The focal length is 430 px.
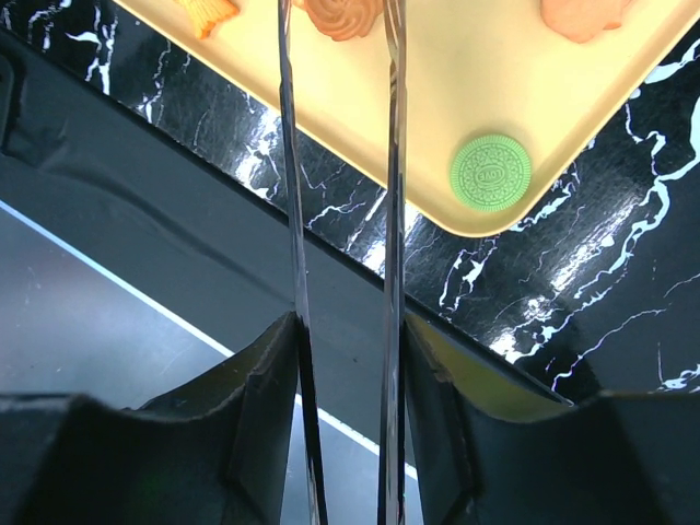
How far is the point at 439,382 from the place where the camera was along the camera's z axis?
0.086 metres

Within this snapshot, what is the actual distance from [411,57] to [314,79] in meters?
0.058

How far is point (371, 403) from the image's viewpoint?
0.335 metres

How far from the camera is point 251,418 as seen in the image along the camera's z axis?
0.080m

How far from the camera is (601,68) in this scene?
22.0 centimetres

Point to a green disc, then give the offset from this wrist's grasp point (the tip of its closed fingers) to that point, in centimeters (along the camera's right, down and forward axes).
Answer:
(491, 172), offset (8.0, -7.3, 9.5)

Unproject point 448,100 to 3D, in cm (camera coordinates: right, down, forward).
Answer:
(5.3, -9.4, 24.1)

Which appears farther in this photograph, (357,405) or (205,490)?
(357,405)

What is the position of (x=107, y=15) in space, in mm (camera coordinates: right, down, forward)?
(-155, -158, 266)

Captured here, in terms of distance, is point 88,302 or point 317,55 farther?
point 88,302

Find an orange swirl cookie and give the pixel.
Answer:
(340, 14)

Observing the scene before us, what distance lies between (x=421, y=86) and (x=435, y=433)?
0.205 metres

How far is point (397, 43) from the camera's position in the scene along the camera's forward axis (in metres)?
0.235

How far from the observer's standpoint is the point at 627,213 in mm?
247

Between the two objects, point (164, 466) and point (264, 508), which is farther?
point (264, 508)

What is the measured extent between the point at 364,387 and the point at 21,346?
0.325 metres

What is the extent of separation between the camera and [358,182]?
0.898 feet

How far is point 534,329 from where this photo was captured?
0.287 meters

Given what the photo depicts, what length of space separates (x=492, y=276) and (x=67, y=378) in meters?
0.392
